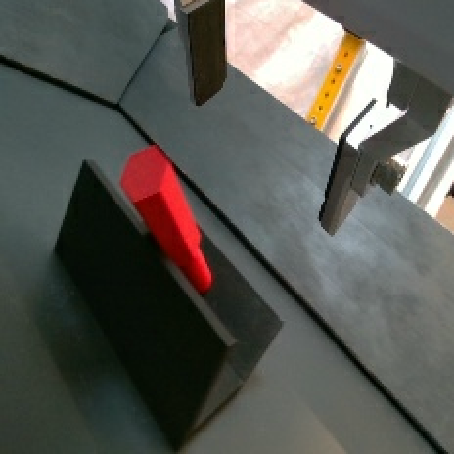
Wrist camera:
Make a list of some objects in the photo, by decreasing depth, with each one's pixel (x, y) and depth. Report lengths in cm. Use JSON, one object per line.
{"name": "yellow perforated metal strip", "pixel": [351, 45], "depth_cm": 51.5}
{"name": "black V-shaped holder", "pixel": [186, 355], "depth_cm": 13.7}
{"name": "red hexagonal peg", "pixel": [149, 179], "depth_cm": 12.9}

